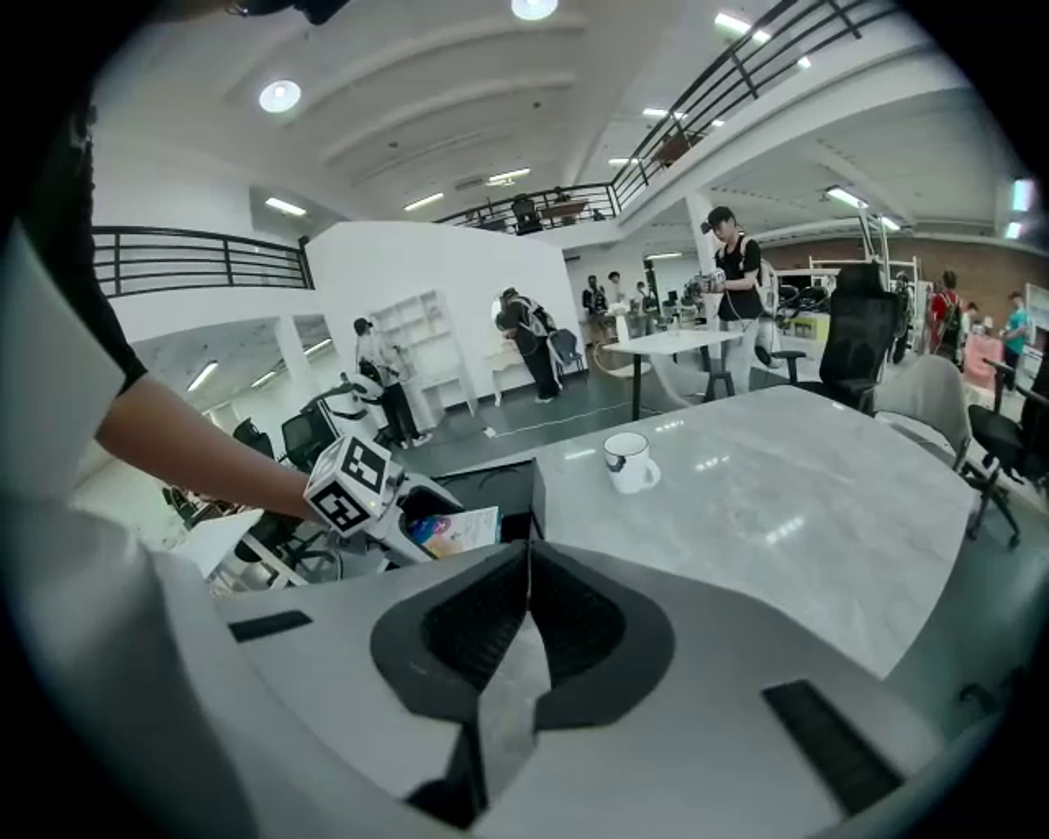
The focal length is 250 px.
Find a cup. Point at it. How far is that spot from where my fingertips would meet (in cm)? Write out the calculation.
Where the fingertips would meet: pixel (514, 539), depth ≈ 10.7 cm
Cup: pixel (631, 471), depth ≈ 39.7 cm
Ahead = object depth - fingertip depth = 39.7 - 10.7 = 29.0 cm
Right of the fingertips ≈ 17.8 cm
Down from the fingertips ≈ 2.8 cm
Distance = √(ahead² + right² + down²) = √(29.0² + 17.8² + 2.8²) = 34.1 cm
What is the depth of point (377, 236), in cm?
288.0
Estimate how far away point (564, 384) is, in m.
3.778
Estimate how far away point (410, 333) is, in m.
3.431
